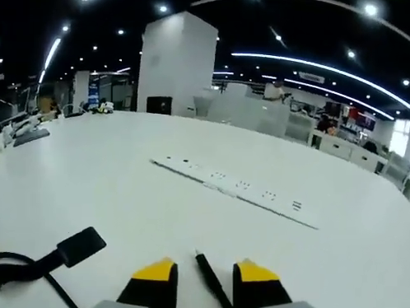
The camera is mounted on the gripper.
What's the range from the camera to the surface at column 61, row 121?
Maybe 92.0cm.
What's the range from the camera to the white power strip near column 238, row 189?
Maybe 24.6cm.
What's the range from the camera to the surface at column 190, row 54?
Maybe 271.1cm.
What's the range from the camera to the surface at column 200, row 114?
Maybe 258.1cm.
What's the range from the camera to the surface at column 196, row 87?
Maybe 305.0cm.
What's the range from the camera to the surface at column 329, row 208?
Maybe 21.0cm.
